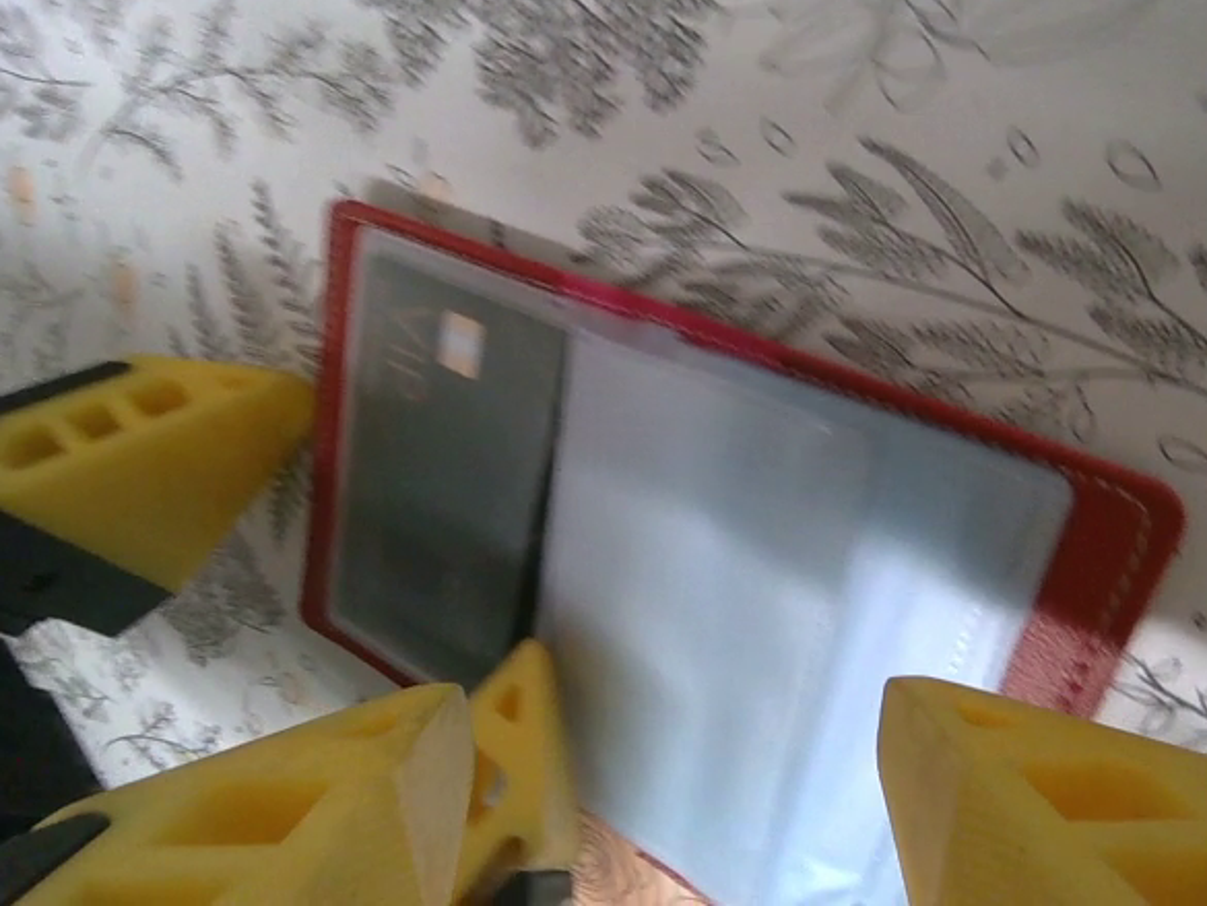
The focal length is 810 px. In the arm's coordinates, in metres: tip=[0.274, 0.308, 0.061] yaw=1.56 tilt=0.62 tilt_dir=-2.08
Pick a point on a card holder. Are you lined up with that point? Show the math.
Card holder: at (1115, 535)
Going straight down, the gripper lands at: (809, 598)
Error right in the picture ≈ 0.041 m
Error up in the picture ≈ 0.016 m
Picture right, in the arm's axes = (cos(yaw), sin(yaw)) = (cos(1.56), sin(1.56)) = (0.011, 1.000)
Picture up, in the arm's axes = (-sin(yaw), cos(yaw)) = (-1.000, 0.011)
Move = error right × picture right + error up × picture up = 0.041 × (0.011, 1.000) + 0.016 × (-1.000, 0.011) = (-0.016, 0.041) m
New position = tip + move = (0.274, 0.308) + (-0.016, 0.041) = (0.258, 0.349) m
Distance to move = √((-0.016)² + 0.041²) = 0.044 m
Lined up (within 0.02 m)? 0.044 ≥ 0.02, so no
